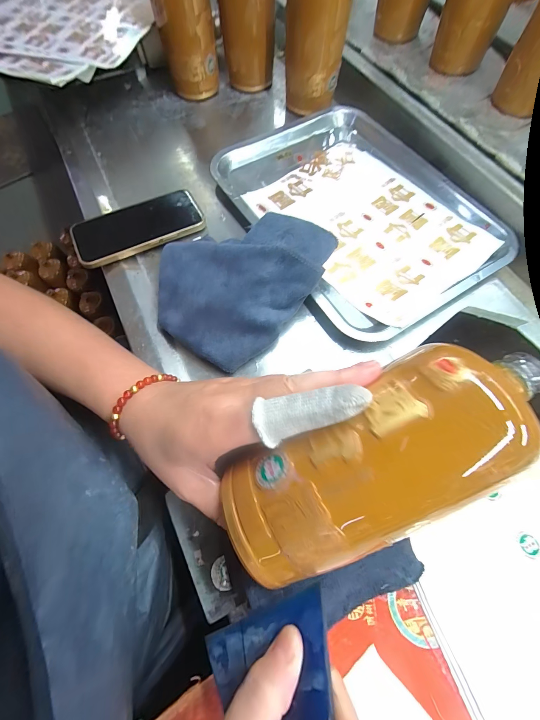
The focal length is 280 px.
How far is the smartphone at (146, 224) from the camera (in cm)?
35.8
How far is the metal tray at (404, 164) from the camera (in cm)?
37.2
